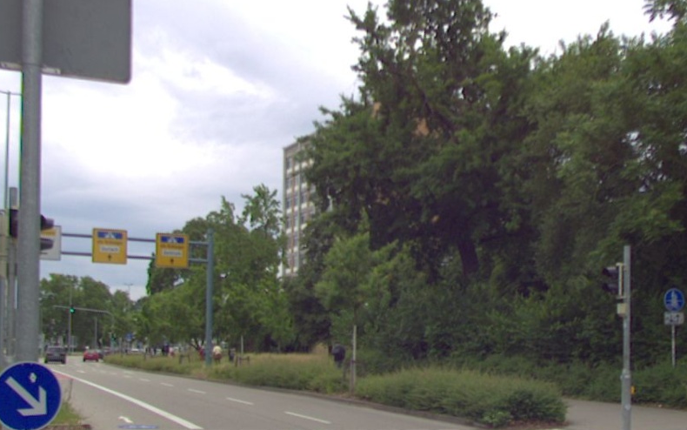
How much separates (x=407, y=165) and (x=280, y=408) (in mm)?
16994

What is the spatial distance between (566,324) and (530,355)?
1906 mm

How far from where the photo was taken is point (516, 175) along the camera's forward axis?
3285 cm

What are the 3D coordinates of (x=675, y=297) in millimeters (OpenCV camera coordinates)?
(8928, 2119, 22946)

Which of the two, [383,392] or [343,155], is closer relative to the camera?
[383,392]

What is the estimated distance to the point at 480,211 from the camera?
3516 cm

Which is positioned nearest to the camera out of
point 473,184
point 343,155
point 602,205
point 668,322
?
point 668,322

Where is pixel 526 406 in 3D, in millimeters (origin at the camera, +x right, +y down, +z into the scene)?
(3934, 3963, 18127)

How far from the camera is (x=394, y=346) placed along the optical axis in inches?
1530

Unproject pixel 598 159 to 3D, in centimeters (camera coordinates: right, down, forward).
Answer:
(807, -168, 2752)

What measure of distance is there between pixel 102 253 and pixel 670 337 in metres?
30.5

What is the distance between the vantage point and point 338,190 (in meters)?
36.7

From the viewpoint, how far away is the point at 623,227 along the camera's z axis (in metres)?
24.0

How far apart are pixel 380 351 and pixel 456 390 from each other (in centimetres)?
2236

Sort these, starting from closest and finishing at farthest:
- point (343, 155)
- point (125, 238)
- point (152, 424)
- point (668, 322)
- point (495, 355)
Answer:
point (152, 424) → point (668, 322) → point (495, 355) → point (343, 155) → point (125, 238)

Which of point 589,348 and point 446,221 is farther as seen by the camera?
point 446,221

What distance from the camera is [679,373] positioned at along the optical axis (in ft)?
71.8

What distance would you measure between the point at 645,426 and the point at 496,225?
2412 cm

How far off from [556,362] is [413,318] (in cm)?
991

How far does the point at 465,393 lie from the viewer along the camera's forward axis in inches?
757

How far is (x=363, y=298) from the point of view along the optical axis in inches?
1080

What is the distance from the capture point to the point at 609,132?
23838mm

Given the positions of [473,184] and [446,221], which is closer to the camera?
[473,184]
